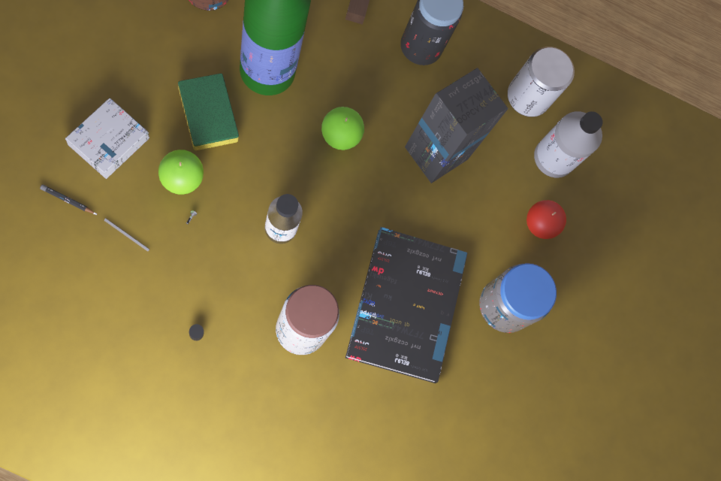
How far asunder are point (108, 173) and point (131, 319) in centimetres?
21.8

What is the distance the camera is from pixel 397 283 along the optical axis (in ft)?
4.487

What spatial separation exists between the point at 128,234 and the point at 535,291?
0.595m

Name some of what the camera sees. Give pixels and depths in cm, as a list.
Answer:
- box (455,125): 125.2 cm
- pencil (66,198): 133.2 cm

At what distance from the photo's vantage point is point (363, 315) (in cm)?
134.7

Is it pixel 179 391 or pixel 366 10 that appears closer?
pixel 179 391

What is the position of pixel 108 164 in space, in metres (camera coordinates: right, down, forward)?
(-0.367, -0.110, 1.333)

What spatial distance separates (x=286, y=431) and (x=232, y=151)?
0.429 m

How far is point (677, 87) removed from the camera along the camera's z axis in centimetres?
247.8

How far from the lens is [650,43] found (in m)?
2.499

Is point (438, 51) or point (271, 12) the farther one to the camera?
point (438, 51)

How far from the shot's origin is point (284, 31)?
1235mm

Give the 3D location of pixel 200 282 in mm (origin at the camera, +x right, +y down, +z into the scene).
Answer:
(-234, 61, 1339)

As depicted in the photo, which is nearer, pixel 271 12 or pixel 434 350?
pixel 271 12

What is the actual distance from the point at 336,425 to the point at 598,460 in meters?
0.398

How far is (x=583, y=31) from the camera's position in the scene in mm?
2476

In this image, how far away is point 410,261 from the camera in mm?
1380

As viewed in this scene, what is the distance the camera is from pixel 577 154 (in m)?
1.375
